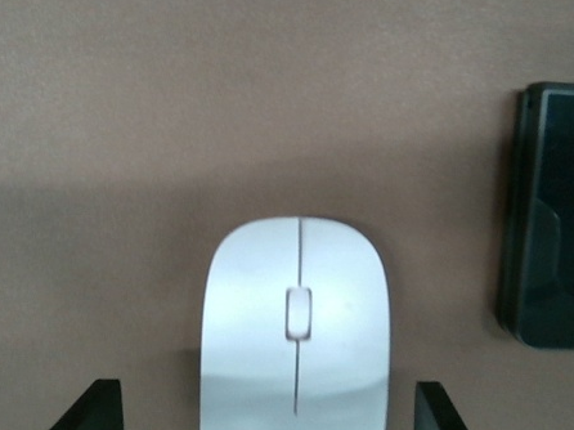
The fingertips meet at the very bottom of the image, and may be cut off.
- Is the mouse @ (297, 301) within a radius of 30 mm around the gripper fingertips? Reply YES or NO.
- NO
